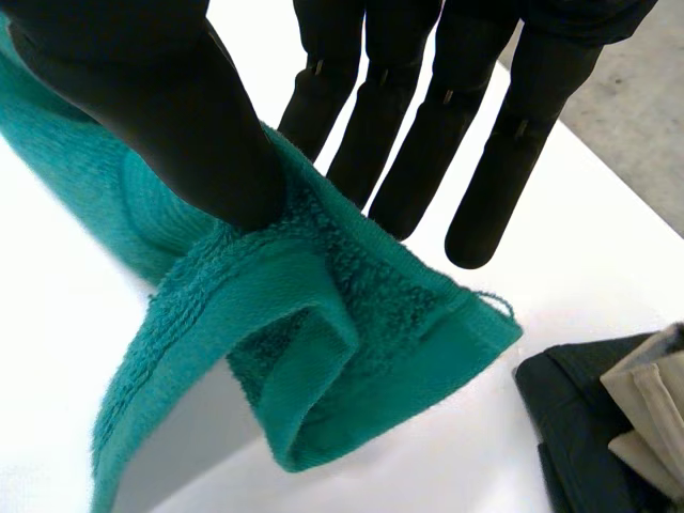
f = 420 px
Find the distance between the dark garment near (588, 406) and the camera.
Around 25.2 cm.

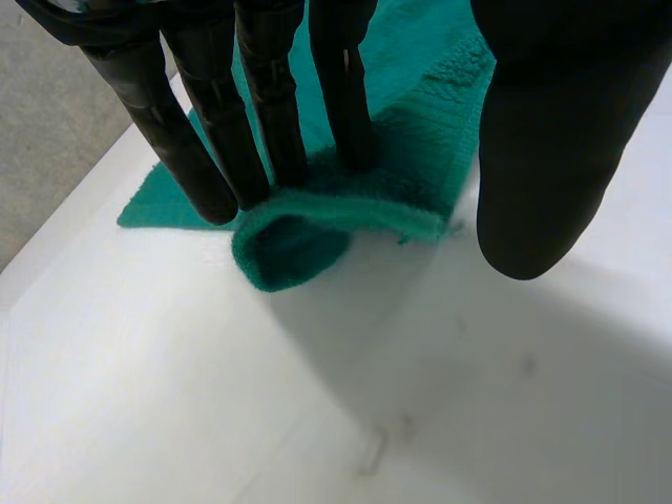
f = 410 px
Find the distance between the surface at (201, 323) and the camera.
Around 21.1 cm.

